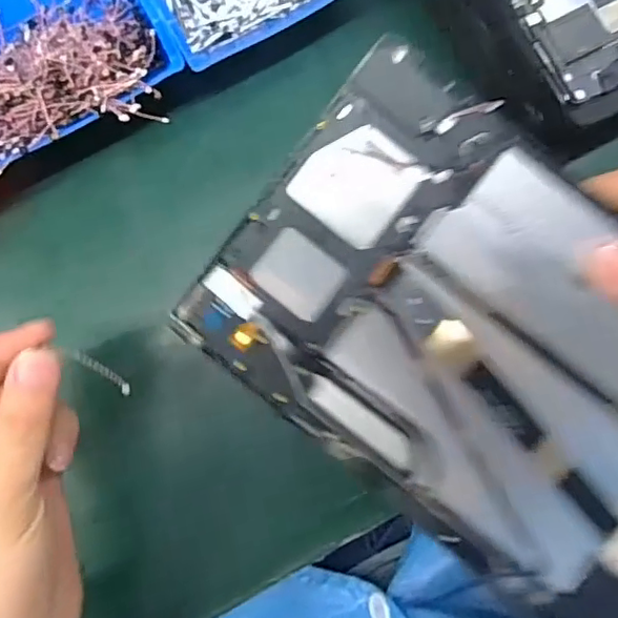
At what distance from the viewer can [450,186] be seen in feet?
0.780

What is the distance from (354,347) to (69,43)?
0.227 metres

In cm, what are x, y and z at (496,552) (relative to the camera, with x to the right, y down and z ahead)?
(7.7, 9.7, 27.3)

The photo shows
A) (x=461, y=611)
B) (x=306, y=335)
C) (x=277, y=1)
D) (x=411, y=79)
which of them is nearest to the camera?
(x=411, y=79)

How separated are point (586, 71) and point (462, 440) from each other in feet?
0.610

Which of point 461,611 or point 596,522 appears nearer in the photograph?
point 596,522

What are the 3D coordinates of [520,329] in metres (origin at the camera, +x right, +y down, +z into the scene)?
(0.085, 0.006, 0.252)

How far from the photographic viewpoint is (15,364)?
24.2 centimetres

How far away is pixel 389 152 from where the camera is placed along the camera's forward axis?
0.788ft

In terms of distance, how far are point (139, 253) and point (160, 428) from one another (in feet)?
0.331

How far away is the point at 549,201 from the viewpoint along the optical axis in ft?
0.791

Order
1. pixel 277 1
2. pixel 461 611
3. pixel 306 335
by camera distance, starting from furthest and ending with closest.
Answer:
pixel 461 611, pixel 277 1, pixel 306 335

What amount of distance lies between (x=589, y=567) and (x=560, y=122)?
0.201 metres

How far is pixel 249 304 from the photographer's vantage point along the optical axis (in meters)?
0.253

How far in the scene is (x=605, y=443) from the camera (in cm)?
26.2

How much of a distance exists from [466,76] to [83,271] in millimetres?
259

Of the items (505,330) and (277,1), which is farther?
(277,1)

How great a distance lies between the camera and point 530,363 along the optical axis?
255 mm

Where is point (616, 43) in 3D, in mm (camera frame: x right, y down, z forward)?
(152, -133, 285)

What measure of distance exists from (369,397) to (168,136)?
0.657 ft

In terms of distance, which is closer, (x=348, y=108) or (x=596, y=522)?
(x=348, y=108)

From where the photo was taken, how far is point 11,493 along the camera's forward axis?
0.787ft

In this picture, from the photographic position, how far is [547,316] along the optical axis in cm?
25.1
